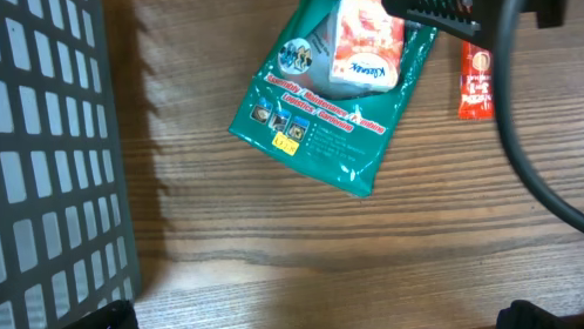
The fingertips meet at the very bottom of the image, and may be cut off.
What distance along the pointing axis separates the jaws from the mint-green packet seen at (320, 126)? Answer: Roughly 253 millimetres.
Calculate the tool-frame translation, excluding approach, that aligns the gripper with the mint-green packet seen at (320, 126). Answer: 2 millimetres to the left; 28 millimetres down.
